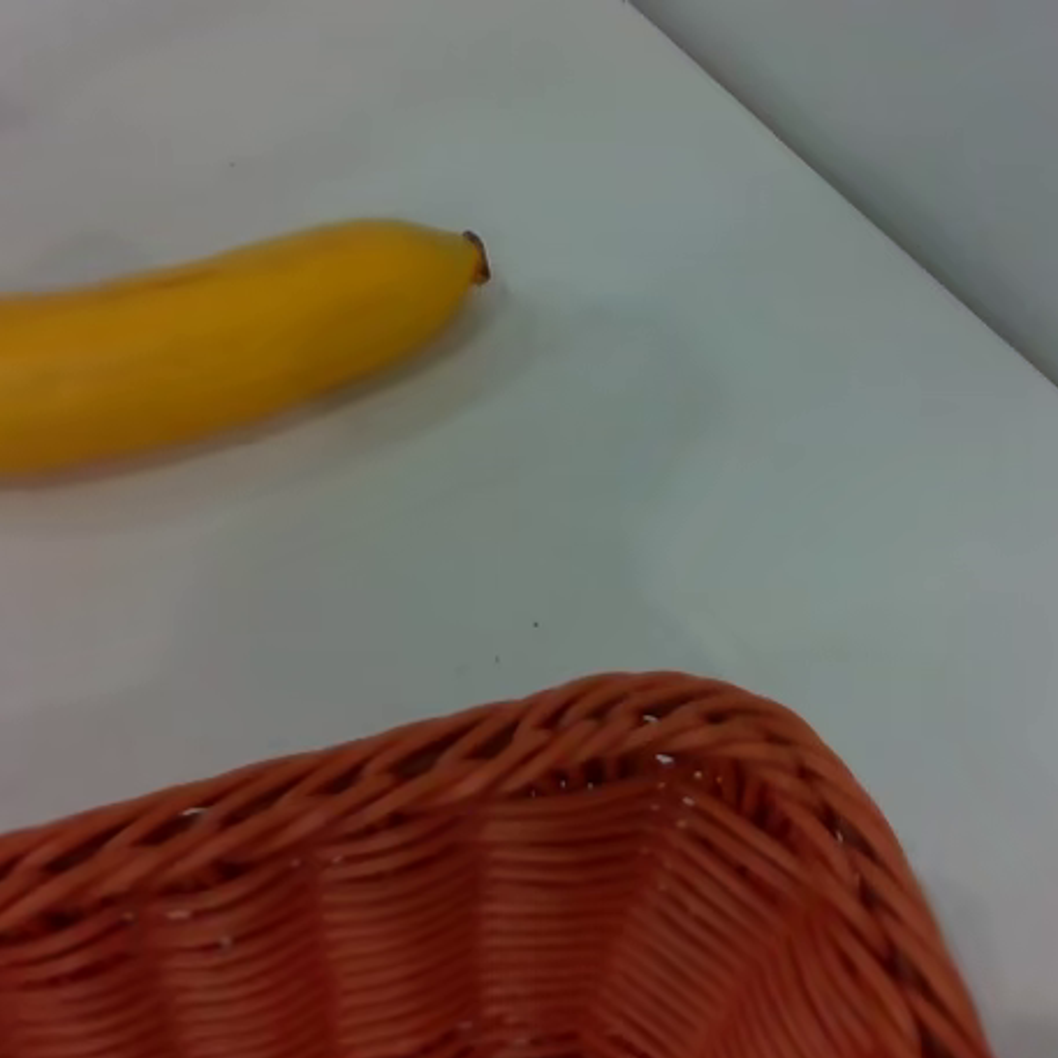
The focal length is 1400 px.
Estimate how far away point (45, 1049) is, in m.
0.22
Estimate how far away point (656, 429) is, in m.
0.36
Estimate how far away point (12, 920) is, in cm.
19.5
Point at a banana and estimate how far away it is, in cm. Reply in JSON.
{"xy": [165, 348], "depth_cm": 31.2}
